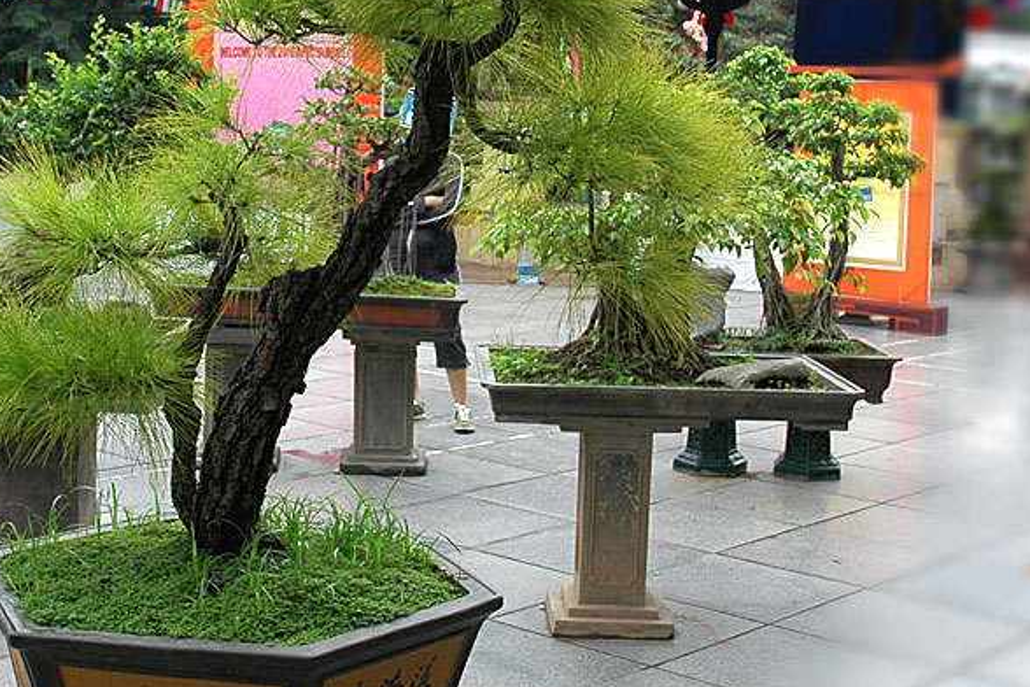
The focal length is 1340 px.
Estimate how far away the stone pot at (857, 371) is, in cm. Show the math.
Endpoints: (808, 350), (888, 388)
Physical size ≈ 38.1 cm
Size in the image = √((888 − 808)² + (388 − 350)²) = 89 px
Depth = focal length × physical size / size in the image = 1340 × 38.1 / 89 = 573.6 cm
